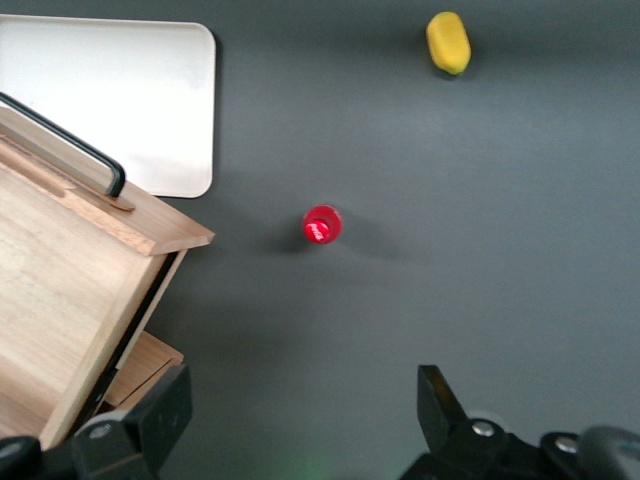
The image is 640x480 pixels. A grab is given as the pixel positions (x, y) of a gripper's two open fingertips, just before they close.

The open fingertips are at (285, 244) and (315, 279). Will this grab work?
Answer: No

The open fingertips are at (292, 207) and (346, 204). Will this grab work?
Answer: No

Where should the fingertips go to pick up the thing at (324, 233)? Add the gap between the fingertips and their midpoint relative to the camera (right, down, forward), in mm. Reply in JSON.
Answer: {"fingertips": [[302, 213], [344, 238]], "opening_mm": 59, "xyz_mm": [-2, -18, 470]}

